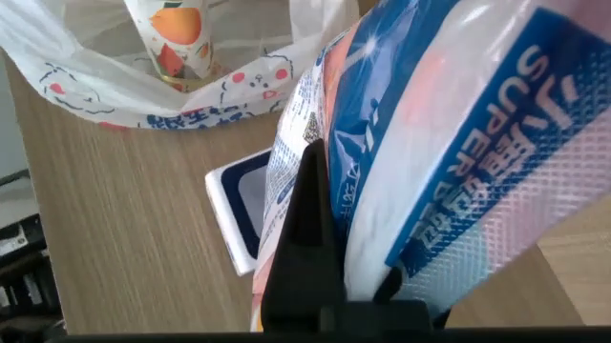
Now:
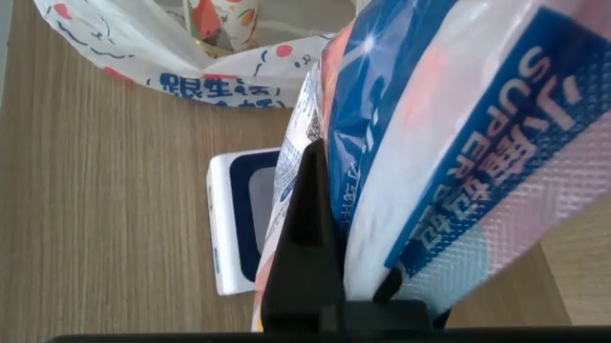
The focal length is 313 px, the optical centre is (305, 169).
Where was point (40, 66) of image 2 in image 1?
[49, 133]
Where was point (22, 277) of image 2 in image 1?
[90, 298]
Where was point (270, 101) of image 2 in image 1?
[241, 114]
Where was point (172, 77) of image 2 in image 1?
[156, 117]
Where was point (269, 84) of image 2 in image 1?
[236, 103]
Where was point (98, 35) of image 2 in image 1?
[90, 99]
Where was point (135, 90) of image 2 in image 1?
[129, 133]
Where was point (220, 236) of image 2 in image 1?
[227, 232]
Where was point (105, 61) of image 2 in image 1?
[100, 117]
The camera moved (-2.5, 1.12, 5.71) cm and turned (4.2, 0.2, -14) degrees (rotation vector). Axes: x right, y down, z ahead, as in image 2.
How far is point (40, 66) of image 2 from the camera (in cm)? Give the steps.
In image 1: (49, 133)
Lens distortion: small
Corrected for the turn = (49, 133) rotated by (-4.2, -0.2, 14) degrees = (64, 96)
Disparity in y = 96 − 66 = 30 px
Pixels from centre = 96 − 169 = -73 px
Depth = (focal length × move down − pixels from centre × move ahead) / disparity = (313 × 1.12 − (-73) × 5.71) / 30 = (350.56 − (-416.83)) / 30 = 767.39 / 30 = 25.6 cm
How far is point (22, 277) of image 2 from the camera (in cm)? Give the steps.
In image 1: (90, 298)
Lens distortion: small
Corrected for the turn = (90, 298) rotated by (-4.2, -0.2, 14) degrees = (54, 267)
Disparity in x = 54 − 22 = 32 px
Pixels from centre = 54 − 305 = -251 px
Depth = (focal length × move right − pixels from centre × move ahead) / disparity = (313 × (-2.5) − (-251) × 5.71) / 32 = (-782.5 − (-1433.21)) / 32 = 650.71 / 32 = 20.3 cm
